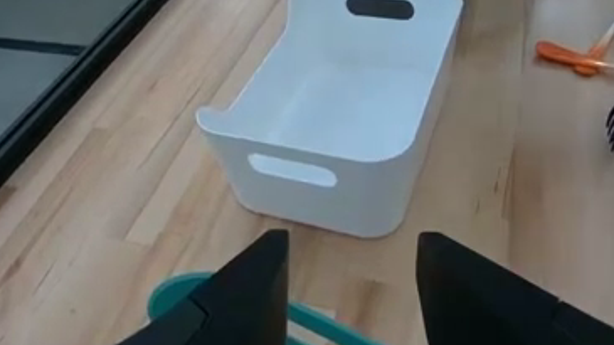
Is the spot at pixel (567,276) or the spot at pixel (525,100) the nearer one?
1. the spot at pixel (567,276)
2. the spot at pixel (525,100)
1
Give me the depth of the spot at pixel (374,253).
1. 13.9 inches
2. 5.4 inches
3. 3.4 inches
4. 8.7 inches
1
How far is the spot at pixel (567,276) located from the spot at pixel (54,244)?
1. 26.0 inches
2. 13.6 inches
2
Camera distance of the spot at pixel (54,244)?
1. 15.4 inches
2. 31.2 inches
1
From this vantage point, how far off is the spot at pixel (557,221)?
1. 27.5 inches
2. 13.8 inches
2
